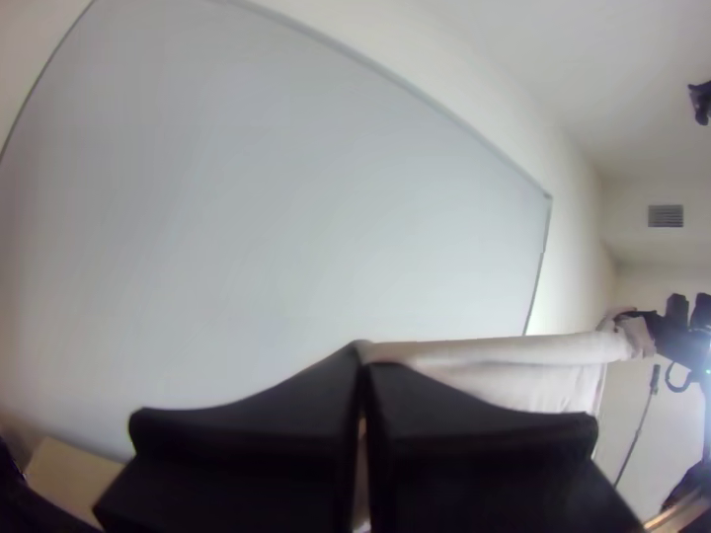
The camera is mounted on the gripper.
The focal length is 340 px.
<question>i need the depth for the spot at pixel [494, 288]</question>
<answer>Roughly 1.092 m.</answer>
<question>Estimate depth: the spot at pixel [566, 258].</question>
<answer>Maybe 1.301 m.</answer>
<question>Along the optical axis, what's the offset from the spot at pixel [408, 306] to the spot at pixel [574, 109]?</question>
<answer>It's 0.196 m farther away.</answer>
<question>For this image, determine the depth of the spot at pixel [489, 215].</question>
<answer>Maybe 1.078 m.</answer>
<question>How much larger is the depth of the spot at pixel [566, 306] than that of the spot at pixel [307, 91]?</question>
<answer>That's about 0.487 m.</answer>
